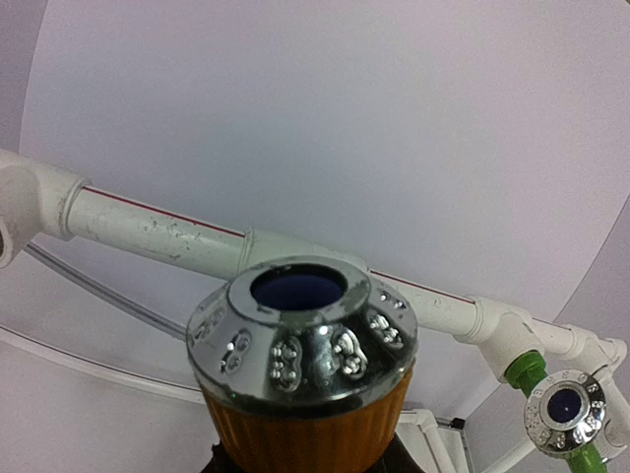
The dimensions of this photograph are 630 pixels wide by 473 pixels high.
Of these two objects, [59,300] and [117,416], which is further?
[59,300]

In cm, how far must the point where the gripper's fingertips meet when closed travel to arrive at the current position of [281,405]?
5.1

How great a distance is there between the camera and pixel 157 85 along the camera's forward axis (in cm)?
46.9

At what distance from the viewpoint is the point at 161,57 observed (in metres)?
0.45

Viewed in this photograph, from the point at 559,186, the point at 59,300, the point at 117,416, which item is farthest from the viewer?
the point at 59,300

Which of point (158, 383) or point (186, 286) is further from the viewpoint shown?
point (186, 286)

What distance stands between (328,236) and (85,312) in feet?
1.53

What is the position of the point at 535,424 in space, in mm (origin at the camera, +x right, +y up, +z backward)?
(100, -82, -110)

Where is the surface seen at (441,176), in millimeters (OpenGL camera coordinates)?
(198, 89, -472)

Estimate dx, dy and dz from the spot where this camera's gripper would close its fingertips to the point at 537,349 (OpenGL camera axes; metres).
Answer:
(0.144, -0.020, -0.080)

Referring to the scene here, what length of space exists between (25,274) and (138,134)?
0.38 metres

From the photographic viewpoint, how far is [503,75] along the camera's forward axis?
1.324 ft

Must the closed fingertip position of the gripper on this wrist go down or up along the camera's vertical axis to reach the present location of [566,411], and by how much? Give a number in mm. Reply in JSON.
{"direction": "down", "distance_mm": 23}

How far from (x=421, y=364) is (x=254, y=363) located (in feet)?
2.07

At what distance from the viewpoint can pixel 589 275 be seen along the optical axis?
1.602 feet

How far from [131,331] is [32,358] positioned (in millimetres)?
193

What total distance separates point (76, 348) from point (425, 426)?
663 mm

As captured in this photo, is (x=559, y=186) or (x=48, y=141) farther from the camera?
(x=48, y=141)

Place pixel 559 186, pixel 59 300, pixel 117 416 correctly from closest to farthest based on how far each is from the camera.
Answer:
pixel 117 416 < pixel 559 186 < pixel 59 300

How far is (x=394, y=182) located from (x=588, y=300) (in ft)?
1.43

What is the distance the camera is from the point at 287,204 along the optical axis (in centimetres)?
51.8

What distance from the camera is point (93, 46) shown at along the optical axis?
1.477ft

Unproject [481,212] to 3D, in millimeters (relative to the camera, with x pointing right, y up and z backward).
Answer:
(272, 39, -483)

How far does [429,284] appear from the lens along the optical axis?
53.8cm

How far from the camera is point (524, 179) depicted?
0.45m

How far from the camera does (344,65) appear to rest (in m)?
0.43

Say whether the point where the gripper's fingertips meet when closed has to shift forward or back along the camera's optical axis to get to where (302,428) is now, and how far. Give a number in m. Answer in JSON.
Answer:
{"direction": "back", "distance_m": 0.044}
